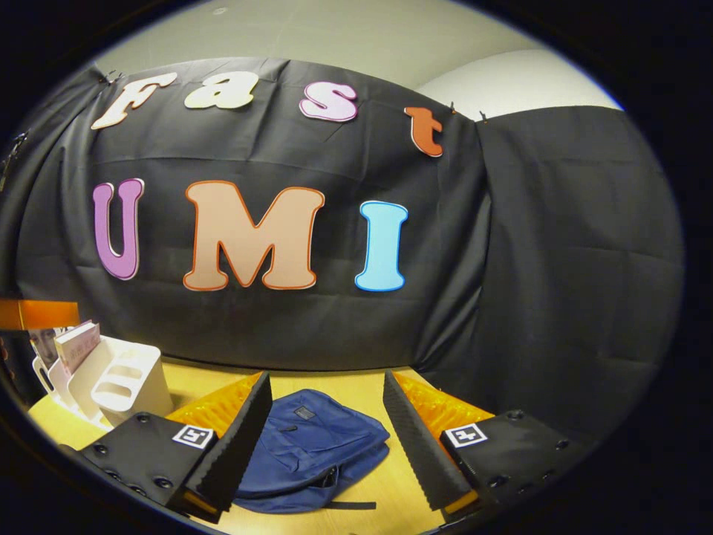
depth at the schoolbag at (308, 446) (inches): 12.2
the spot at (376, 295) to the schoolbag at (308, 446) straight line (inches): 20.4
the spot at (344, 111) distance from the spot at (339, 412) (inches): 35.4
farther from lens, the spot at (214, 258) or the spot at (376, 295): spot at (376, 295)
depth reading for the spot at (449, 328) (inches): 33.7
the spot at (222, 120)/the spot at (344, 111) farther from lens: spot at (344, 111)
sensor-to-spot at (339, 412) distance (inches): 16.1
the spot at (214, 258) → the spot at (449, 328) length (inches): 33.3
